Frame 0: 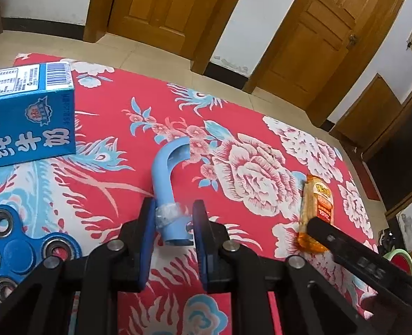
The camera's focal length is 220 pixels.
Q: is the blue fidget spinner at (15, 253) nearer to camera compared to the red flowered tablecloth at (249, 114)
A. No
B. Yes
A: B
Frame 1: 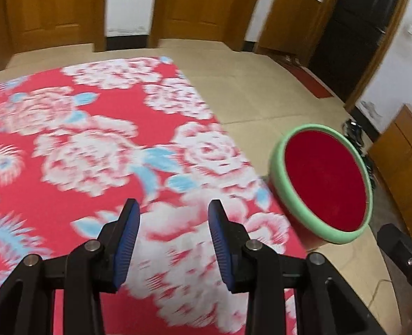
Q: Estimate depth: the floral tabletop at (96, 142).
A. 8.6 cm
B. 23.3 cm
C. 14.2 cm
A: B
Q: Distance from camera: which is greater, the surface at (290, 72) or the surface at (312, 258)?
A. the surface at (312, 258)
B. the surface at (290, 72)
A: B
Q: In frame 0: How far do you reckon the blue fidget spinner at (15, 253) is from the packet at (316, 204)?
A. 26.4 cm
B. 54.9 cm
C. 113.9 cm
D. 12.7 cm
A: A
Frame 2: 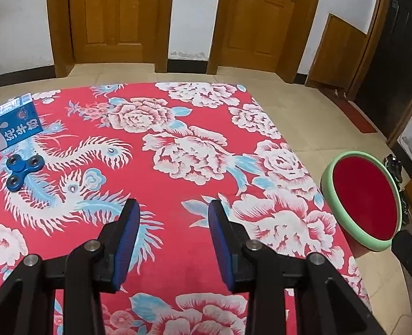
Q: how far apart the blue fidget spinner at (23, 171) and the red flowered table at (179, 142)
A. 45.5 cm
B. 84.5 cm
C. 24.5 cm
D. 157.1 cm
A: C
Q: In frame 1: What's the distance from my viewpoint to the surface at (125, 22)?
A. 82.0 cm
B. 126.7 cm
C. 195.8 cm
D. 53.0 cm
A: B
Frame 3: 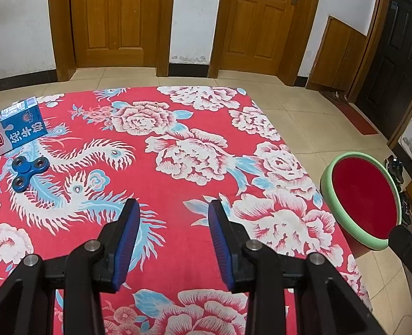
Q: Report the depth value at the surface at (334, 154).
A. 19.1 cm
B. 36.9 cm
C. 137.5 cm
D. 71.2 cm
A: C
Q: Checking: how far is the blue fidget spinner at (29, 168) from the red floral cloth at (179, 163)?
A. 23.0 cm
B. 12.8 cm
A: A
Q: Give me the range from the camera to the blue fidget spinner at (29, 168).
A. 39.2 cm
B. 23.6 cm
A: B
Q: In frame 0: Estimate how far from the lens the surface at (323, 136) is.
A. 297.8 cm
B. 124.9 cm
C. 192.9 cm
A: C
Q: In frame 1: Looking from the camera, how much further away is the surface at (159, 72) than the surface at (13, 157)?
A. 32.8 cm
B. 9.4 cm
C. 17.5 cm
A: C
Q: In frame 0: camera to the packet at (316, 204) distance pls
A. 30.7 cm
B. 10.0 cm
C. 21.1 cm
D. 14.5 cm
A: C
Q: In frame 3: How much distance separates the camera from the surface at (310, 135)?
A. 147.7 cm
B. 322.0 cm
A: A
